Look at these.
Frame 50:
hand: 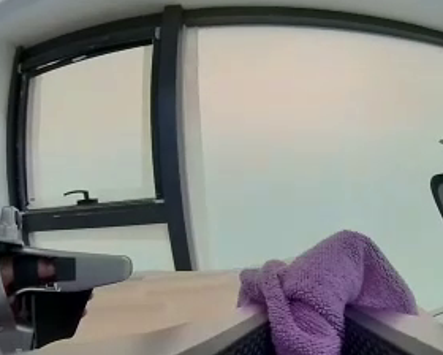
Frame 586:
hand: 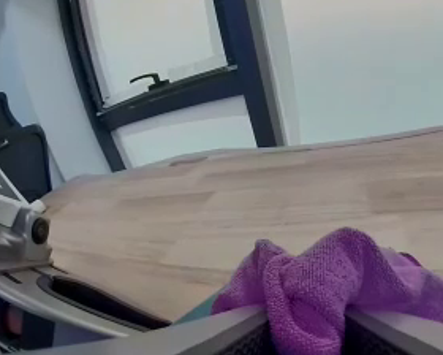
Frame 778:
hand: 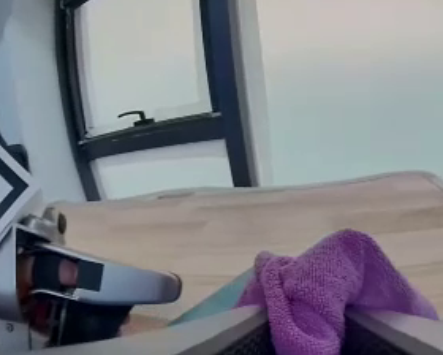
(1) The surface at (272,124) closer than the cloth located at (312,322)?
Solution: Nope
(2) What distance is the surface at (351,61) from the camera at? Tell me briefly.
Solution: Roughly 28.6 inches.
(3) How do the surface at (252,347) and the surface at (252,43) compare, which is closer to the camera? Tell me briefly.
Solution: The surface at (252,347), I think.
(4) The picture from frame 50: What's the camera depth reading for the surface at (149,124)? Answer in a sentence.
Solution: I'd estimate 43.8 inches.
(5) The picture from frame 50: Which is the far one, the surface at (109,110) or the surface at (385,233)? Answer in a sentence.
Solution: That's the surface at (109,110).
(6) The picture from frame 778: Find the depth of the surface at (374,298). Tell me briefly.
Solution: Looks like 3.0 inches.
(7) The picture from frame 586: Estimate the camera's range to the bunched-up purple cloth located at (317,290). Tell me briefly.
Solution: Depth: 3.0 inches.
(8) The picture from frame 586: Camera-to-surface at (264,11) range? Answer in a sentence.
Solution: Its depth is about 28.4 inches.
